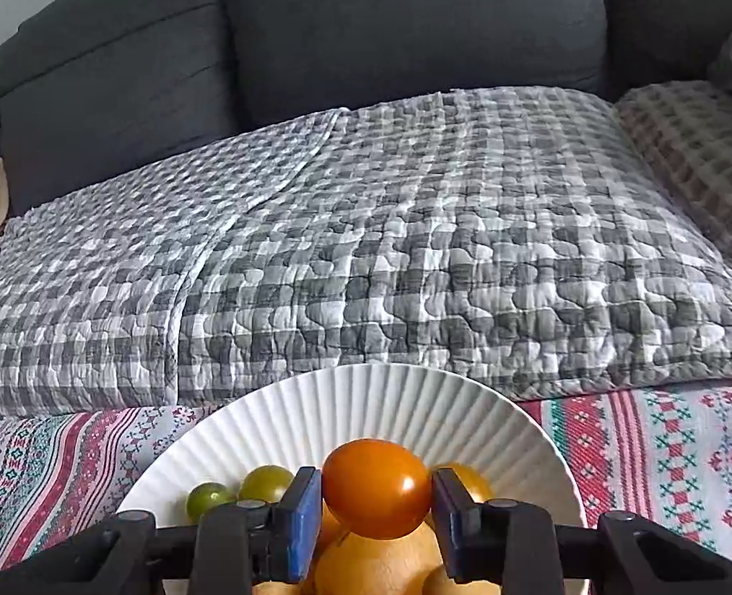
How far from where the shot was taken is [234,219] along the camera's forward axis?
1.379ft

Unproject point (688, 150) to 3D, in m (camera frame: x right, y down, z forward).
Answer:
(0.298, -0.145, 0.425)

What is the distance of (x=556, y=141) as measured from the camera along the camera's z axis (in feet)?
1.510

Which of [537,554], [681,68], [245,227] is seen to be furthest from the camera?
[681,68]

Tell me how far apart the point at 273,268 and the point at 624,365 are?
0.223m

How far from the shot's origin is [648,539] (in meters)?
0.075

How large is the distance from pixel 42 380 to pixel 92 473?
11.1cm

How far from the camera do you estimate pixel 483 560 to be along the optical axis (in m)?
0.089

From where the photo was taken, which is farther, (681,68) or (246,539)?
(681,68)

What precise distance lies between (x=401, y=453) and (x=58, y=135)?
101.4 centimetres

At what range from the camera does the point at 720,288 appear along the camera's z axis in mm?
245

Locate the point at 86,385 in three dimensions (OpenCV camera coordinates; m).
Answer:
(-0.207, 0.060, 0.355)

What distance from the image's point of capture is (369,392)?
0.858ft

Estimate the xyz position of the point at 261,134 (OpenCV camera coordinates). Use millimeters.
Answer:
(-147, -232, 729)

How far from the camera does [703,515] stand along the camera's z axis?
0.595 feet

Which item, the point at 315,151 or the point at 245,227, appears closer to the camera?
the point at 245,227

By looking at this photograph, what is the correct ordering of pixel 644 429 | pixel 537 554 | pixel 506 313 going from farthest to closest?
pixel 506 313 > pixel 644 429 > pixel 537 554

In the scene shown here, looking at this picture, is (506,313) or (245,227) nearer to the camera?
(506,313)

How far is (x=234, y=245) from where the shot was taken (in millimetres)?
396

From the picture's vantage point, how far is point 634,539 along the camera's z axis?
0.244ft

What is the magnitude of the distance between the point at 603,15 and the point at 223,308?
613 mm

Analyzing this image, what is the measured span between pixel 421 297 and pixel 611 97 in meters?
0.524
